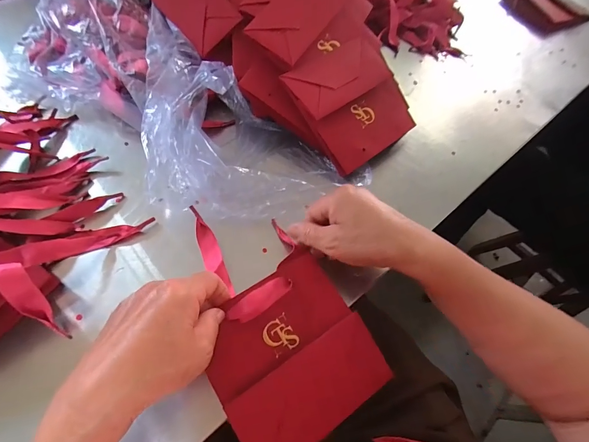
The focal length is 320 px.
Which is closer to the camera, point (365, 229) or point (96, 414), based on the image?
point (96, 414)

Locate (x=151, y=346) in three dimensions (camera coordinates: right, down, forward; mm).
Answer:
(-90, 79, 199)

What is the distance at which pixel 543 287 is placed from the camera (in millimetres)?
1196

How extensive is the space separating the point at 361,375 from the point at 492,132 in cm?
39.5

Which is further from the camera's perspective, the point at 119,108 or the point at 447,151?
the point at 447,151

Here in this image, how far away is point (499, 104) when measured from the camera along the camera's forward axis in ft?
1.628

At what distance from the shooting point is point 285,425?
266 mm

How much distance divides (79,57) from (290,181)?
1.071ft

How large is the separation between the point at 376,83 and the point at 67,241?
400 mm

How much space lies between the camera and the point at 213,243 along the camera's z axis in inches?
13.48

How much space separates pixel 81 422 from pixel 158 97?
30.4 centimetres

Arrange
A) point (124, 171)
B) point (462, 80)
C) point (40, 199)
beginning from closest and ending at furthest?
point (40, 199) < point (124, 171) < point (462, 80)

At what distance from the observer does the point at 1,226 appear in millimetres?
300

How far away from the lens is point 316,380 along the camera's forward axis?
0.281 m

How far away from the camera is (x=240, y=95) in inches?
15.23

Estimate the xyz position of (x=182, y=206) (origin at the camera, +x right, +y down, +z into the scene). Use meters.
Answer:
(-0.125, -0.016, 0.354)

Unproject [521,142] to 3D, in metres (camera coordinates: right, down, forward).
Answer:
(0.328, -0.113, 0.458)

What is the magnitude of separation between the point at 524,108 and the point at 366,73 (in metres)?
0.281

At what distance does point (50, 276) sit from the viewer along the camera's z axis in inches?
11.67

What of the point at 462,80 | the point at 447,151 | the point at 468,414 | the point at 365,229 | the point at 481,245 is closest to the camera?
the point at 365,229

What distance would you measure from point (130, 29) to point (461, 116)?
1.539 ft

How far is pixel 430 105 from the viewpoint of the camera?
19.02 inches

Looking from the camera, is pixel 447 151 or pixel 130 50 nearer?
pixel 130 50
